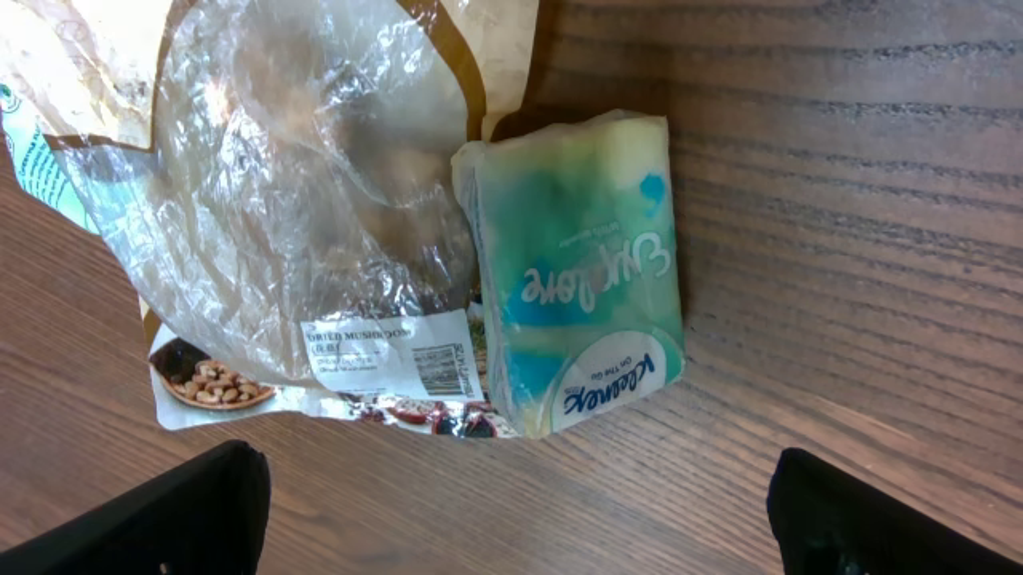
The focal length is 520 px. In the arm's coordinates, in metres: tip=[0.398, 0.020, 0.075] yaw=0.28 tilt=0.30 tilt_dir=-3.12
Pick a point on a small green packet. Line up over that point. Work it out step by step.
Small green packet: pixel (563, 190)
Spot straight below the gripper: (548, 380)
Offset right in the image ≈ 0.000 m
Offset up in the image ≈ 0.044 m
Image right, in the arm's axes = (cos(yaw), sin(yaw)) = (cos(0.28), sin(0.28)) = (0.961, 0.276)
Image up, in the arm's axes = (-sin(yaw), cos(yaw)) = (-0.276, 0.961)
Move = offset right × image right + offset up × image up = 0.000 × (0.961, 0.276) + 0.044 × (-0.276, 0.961) = (-0.012, 0.042) m
Target = tip + move = (0.398, 0.020) + (-0.012, 0.042) = (0.386, 0.062) m
Distance to move = √((-0.012)² + 0.042²) = 0.044 m
Lined up already (within 0.02 m)? 0.044 ≥ 0.02, so no
